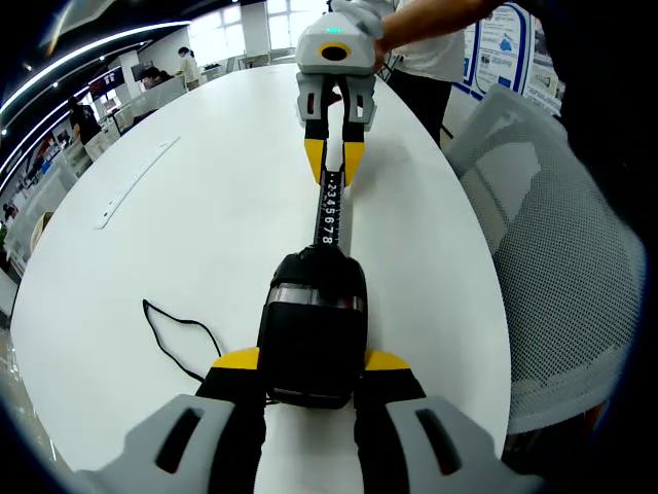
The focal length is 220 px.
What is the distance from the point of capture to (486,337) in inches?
5.61

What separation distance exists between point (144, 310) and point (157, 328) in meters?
0.028

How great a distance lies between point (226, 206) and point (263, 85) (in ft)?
2.469

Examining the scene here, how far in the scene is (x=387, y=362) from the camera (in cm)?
9.0

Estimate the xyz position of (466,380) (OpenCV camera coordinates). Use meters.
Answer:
(0.124, 0.109, 0.124)

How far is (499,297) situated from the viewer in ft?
0.535

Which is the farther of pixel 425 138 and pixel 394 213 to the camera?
pixel 425 138

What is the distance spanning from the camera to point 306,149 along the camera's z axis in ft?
0.677

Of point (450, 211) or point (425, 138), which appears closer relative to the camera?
point (450, 211)

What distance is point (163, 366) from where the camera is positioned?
0.133m

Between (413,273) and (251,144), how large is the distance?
32.5 centimetres

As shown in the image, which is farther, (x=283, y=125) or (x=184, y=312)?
(x=283, y=125)

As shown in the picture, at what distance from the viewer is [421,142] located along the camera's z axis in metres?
0.341

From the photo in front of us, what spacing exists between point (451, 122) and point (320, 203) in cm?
272.8

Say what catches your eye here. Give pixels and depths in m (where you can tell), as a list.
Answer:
- grey mesh chair (555,268)
- tape measure (314,327): 0.088 m

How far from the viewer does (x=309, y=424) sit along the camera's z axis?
11.6 centimetres

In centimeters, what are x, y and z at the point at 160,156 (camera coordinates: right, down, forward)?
(-34.9, -20.6, 35.4)

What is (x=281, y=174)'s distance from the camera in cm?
27.4
